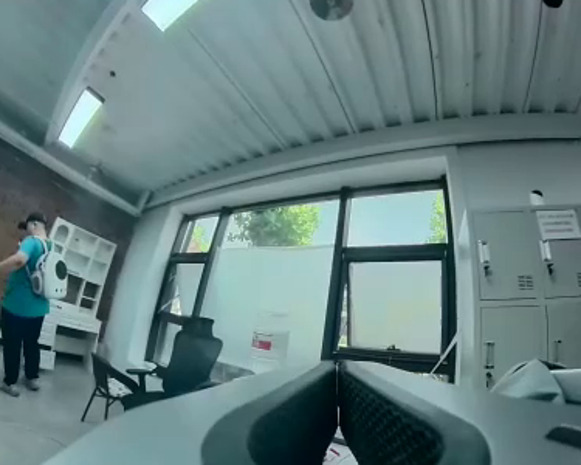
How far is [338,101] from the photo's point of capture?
73.35 inches

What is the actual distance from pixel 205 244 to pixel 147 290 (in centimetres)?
112.1

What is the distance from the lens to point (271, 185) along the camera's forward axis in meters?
2.657

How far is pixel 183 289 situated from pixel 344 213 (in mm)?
2631

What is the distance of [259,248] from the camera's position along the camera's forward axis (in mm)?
2810

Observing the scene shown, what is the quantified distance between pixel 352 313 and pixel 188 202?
111.35 inches

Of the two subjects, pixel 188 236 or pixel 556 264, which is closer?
pixel 556 264

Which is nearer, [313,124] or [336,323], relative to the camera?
[336,323]

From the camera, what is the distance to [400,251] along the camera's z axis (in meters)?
1.839

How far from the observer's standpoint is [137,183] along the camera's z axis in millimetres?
3878

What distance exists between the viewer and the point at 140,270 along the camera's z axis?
354.6cm

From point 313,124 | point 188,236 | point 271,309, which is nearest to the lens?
point 313,124

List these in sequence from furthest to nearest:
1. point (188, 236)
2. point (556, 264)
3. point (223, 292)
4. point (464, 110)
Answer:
point (188, 236) > point (223, 292) > point (464, 110) > point (556, 264)

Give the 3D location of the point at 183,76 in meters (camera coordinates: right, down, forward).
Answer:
(-0.993, -1.378, 1.881)

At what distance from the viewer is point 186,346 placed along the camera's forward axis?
6.530 feet

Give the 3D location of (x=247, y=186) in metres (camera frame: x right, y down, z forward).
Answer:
(-0.525, -0.548, 2.843)

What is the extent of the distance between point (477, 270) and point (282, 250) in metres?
2.001

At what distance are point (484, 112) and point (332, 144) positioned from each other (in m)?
1.451

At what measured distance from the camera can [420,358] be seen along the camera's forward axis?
1.459m

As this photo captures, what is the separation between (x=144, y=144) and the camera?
2863mm

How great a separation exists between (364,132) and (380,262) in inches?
49.44

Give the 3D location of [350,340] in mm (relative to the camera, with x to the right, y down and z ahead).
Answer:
(517, 968, 1917)

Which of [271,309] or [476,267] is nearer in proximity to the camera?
[476,267]
